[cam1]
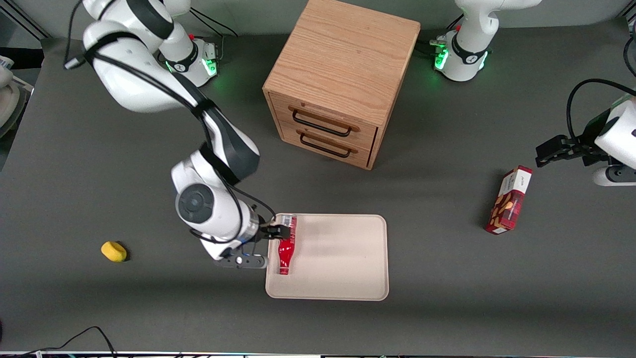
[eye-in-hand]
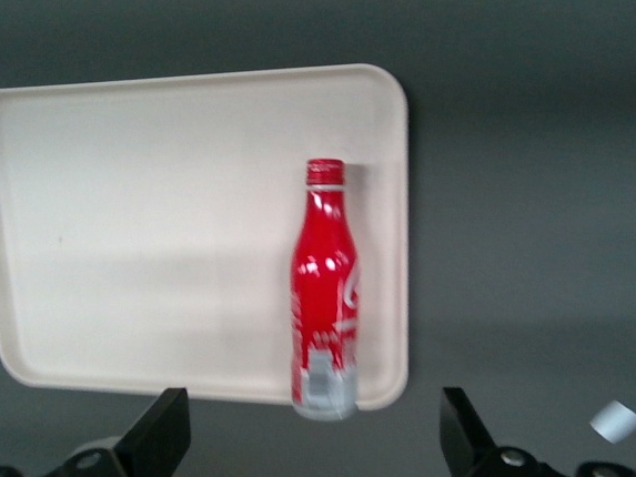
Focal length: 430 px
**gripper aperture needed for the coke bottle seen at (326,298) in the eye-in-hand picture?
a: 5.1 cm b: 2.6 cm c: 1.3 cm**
a: 5.1 cm

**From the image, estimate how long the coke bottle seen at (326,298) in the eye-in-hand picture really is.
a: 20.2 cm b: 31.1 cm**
a: 20.2 cm

